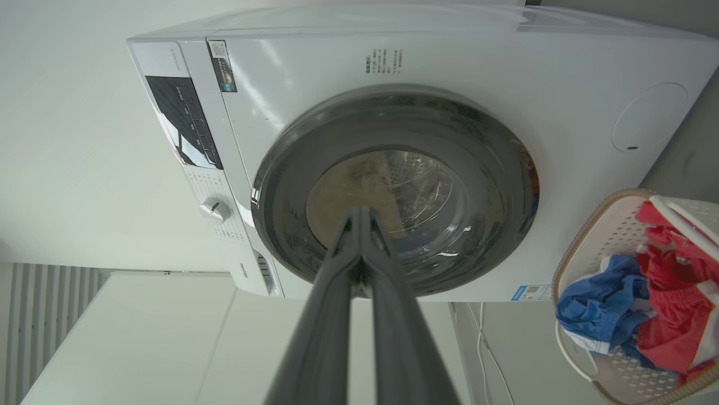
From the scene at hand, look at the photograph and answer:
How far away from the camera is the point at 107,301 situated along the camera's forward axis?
133.1 cm

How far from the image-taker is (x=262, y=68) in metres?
0.370

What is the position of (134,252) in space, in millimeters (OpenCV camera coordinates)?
(-1238, 298, 1513)

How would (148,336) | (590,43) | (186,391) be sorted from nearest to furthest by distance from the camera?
(590,43)
(186,391)
(148,336)

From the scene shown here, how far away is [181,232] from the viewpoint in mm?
1389

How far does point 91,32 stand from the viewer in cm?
81.4

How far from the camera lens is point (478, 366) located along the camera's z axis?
1250 mm

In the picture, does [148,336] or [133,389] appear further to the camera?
[148,336]

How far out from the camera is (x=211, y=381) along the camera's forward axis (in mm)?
1040

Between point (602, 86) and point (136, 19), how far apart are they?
1147 mm

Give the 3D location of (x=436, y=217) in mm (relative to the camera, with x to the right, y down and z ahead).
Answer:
(167, 40, 586)

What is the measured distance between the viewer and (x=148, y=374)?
41.59 inches

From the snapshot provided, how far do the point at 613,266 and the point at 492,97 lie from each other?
0.377 metres

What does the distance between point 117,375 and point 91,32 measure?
1243mm

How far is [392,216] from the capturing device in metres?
0.583

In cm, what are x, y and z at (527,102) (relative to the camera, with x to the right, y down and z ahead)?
(24.2, -13.7, 38.9)

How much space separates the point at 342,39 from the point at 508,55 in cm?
21.4

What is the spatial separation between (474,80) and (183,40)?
0.390 meters

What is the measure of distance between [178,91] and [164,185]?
98.9cm

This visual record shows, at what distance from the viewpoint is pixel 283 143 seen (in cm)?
38.5

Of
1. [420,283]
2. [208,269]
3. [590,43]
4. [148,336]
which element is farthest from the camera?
[208,269]

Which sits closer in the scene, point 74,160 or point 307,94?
point 307,94

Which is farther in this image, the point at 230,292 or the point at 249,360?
the point at 230,292
